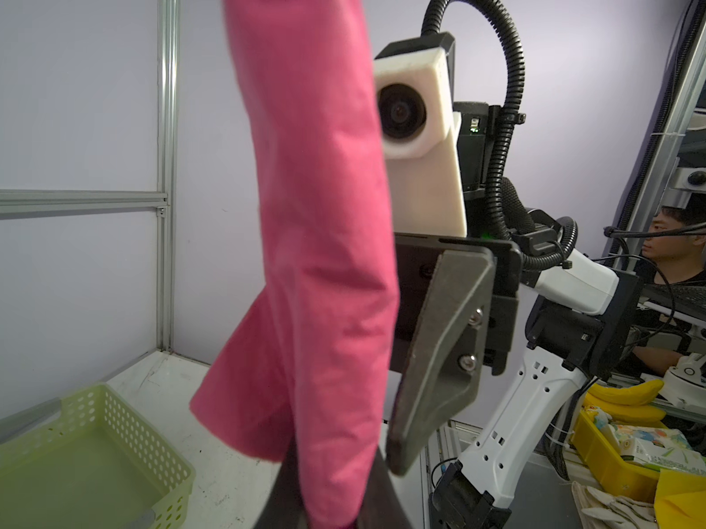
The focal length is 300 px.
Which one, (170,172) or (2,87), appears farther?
(170,172)

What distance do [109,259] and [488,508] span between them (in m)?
0.803

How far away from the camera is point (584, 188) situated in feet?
1.966

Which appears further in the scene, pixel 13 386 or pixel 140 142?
pixel 140 142

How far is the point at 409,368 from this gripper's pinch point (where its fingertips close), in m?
0.031

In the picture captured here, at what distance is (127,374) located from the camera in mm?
675

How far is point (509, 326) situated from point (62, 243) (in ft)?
2.393

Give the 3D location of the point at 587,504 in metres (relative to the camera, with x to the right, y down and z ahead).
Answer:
(0.431, 0.415, 0.582)

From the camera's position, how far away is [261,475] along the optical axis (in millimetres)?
520

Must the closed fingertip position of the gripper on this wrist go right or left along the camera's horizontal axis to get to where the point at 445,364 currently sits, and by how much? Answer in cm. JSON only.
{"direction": "right", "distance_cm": 4.8}

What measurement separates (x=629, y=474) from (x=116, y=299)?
1112 mm

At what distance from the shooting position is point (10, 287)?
1.508 ft

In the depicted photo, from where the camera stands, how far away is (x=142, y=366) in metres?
0.712

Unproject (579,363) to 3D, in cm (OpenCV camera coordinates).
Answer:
(27.8, 11.4, 38.7)

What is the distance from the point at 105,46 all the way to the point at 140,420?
638mm

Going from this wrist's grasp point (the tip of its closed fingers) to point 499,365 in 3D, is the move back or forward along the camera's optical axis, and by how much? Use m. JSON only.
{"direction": "forward", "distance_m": 0.065}

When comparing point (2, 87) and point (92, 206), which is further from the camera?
point (92, 206)

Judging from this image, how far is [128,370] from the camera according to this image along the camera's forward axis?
68.3cm

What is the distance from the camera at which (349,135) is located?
48 millimetres

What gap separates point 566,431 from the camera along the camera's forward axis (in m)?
0.676

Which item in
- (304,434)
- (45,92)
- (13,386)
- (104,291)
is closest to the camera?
(304,434)

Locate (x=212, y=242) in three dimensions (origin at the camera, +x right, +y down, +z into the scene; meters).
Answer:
(-0.362, -0.054, 0.744)

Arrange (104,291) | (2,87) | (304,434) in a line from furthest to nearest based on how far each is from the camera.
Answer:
(104,291)
(2,87)
(304,434)

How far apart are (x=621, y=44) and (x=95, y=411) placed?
3.667ft

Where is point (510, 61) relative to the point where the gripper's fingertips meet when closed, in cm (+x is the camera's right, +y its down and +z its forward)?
(8.5, -14.4, 5.7)

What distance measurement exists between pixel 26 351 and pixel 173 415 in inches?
11.00

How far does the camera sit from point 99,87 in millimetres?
532
